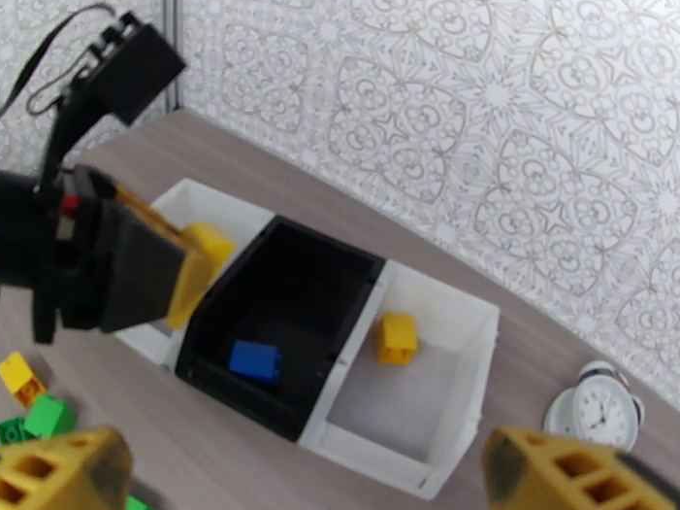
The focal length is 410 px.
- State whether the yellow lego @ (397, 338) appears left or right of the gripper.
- Confirmed: right.
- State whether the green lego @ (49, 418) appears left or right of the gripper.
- Confirmed: left.
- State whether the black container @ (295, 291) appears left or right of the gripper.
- Confirmed: left.
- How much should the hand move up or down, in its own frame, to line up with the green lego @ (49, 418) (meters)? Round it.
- For the arm to point straight at the green lego @ (49, 418), its up/down shift in the gripper frame is 0.16 m down.
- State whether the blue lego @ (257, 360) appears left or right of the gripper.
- Confirmed: left.
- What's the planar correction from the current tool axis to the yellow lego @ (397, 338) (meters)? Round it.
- Aligning the claw with the yellow lego @ (397, 338) in gripper coordinates takes 0.08 m to the right and 0.15 m down.
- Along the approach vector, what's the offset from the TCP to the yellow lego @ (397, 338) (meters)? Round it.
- It's 0.24 m.
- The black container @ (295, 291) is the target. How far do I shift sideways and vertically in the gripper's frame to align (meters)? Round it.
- The gripper should go 0.02 m to the left and 0.15 m down.
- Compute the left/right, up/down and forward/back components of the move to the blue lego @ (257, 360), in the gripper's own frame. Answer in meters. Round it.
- Measured from the fingertips in the tool frame, the blue lego @ (257, 360) lies 0.05 m to the left, 0.15 m down and 0.21 m forward.
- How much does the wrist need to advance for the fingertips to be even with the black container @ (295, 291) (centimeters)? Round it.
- The black container @ (295, 291): 32 cm.
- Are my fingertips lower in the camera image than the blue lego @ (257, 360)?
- Yes.
